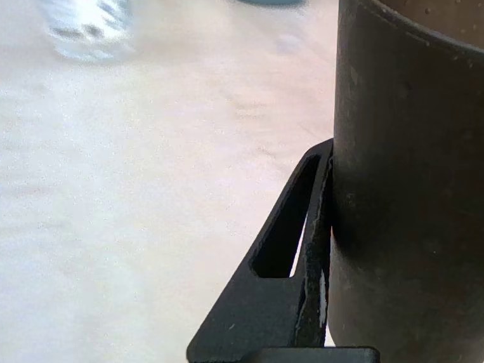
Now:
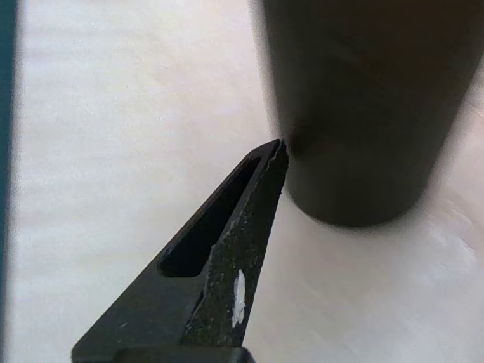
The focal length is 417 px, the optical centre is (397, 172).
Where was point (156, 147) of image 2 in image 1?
[63, 339]
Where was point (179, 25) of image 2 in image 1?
[97, 204]
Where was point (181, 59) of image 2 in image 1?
[95, 241]
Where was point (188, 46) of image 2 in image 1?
[104, 226]
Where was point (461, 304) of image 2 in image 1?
out of view
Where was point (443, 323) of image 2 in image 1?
out of view
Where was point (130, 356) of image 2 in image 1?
on the gripper
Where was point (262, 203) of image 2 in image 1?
on the gripper
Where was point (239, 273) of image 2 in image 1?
on the gripper
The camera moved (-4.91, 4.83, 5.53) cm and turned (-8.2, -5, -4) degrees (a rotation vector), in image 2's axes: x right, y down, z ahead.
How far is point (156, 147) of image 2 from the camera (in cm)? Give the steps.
Same point in image 1: (63, 339)
Lens distortion: small
Corrected for the turn = (63, 339) rotated by (8.2, 5, 4) degrees = (123, 245)
Shift in y = 245 − 147 = 98 px
Pixels from centre = 245 − 172 = 73 px
Depth = (focal length × move down − pixels from centre × move ahead) / shift = (417 × 4.83 − 73 × 5.53) / 98 = (2014.11 − 403.69) / 98 = 1610.42 / 98 = 16.4 cm
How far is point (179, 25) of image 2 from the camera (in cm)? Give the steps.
Same point in image 1: (97, 204)
Lens distortion: small
Corrected for the turn = (97, 204) rotated by (8.2, 5, 4) degrees = (149, 125)
Shift in y = 125 − 25 = 100 px
Pixels from centre = 125 − 172 = -47 px
Depth = (focal length × move down − pixels from centre × move ahead) / shift = (417 × 4.83 − (-47) × 5.53) / 100 = (2014.11 − (-259.91)) / 100 = 2274.02 / 100 = 22.7 cm
